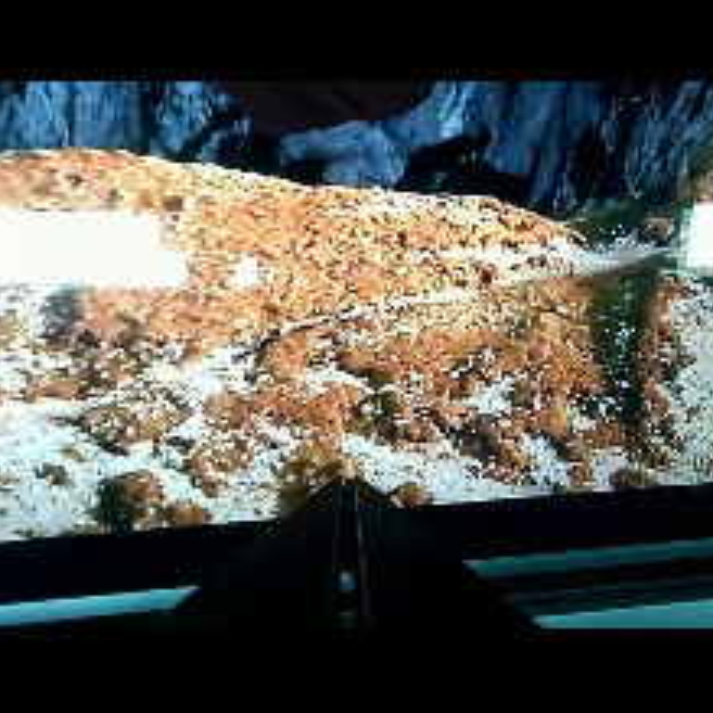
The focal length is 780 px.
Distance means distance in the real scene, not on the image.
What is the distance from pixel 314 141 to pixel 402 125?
4.8cm

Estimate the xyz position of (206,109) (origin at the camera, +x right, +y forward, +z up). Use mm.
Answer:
(-78, 404, 128)

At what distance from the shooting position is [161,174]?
16.18 inches

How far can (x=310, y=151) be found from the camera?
0.420m

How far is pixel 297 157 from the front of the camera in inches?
16.55

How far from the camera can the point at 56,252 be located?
1.354 ft

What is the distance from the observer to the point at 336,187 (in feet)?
1.406

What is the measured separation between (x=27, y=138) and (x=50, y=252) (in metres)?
0.059

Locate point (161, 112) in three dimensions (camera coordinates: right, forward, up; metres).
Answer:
(-0.100, 0.401, 0.126)

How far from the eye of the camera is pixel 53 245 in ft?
1.350

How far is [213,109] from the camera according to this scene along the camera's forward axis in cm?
40.5

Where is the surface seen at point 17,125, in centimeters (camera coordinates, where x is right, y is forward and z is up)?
(-17.1, 39.1, 11.7)

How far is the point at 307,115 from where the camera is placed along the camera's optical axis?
0.414 metres

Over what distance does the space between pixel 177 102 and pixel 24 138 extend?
0.079 meters

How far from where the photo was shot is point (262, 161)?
16.44 inches
